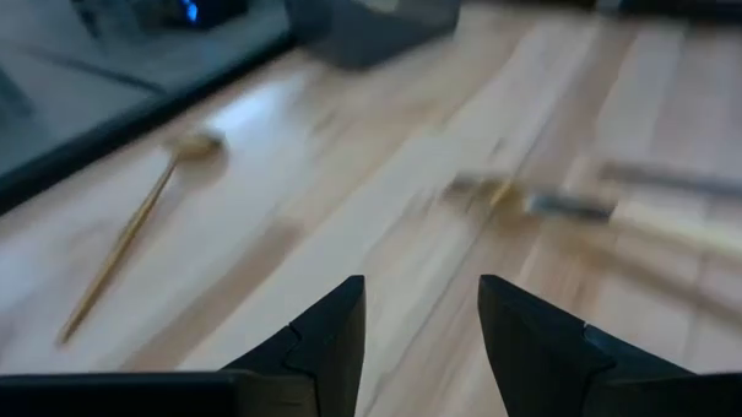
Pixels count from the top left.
Input: If the gripper stays put, must the gold spoon at pixel (201, 145) move to the right to align with it?
Output: yes
Input: For reaching the gold spoon at pixel (201, 145), does the gold shaft at pixel (139, 218) go up or down in the picture?
Output: up
Input: Is the gripper to the left or right of the gold shaft at pixel (139, 218) in the image?
Output: right
Input: Does a forward translation of 0.095m carry the gripper's fingertips past the point level with the gold shaft at pixel (139, 218)?
Output: no
